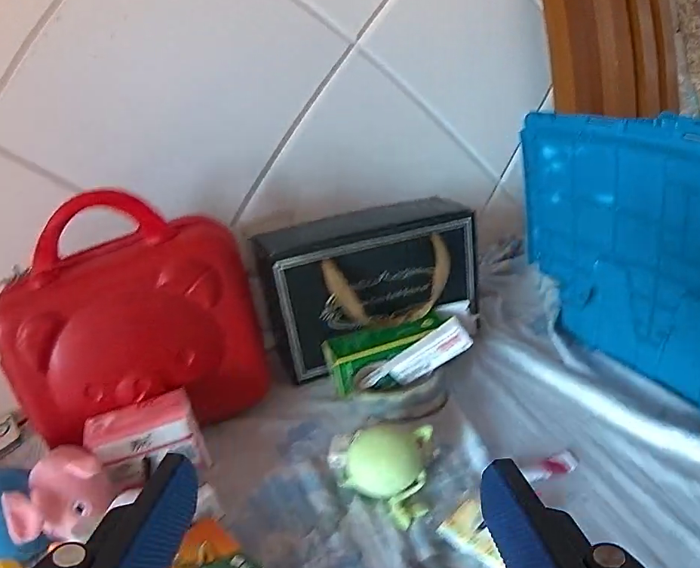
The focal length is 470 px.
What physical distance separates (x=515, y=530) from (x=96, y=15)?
715 millimetres

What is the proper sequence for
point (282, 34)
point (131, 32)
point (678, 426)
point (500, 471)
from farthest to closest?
1. point (282, 34)
2. point (131, 32)
3. point (678, 426)
4. point (500, 471)

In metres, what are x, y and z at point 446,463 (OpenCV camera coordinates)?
(0.096, 0.174, 0.423)

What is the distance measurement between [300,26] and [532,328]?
574 millimetres

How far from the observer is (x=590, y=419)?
17.44 inches

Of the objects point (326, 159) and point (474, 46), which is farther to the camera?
point (474, 46)

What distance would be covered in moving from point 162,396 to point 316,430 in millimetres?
173

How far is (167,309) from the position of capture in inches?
17.08

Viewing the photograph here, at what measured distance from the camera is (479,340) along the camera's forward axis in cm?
62.2

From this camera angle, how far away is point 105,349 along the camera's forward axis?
1.335ft

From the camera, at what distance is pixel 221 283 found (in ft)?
1.519

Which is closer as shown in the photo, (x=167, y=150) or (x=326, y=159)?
(x=167, y=150)

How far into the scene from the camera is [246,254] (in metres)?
0.698

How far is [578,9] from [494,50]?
21.9 cm

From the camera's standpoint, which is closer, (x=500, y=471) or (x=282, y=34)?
(x=500, y=471)

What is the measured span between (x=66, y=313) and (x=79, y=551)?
0.395m

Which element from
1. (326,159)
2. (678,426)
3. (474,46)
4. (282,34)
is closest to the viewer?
(678,426)

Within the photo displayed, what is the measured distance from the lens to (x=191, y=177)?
64.1cm

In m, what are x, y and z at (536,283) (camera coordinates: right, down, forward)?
(0.321, -0.006, 0.756)

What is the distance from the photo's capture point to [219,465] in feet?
1.503

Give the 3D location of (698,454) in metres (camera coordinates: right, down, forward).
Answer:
(0.360, 0.160, 0.351)

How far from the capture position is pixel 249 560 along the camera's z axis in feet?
1.049

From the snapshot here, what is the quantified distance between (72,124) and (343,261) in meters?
0.423
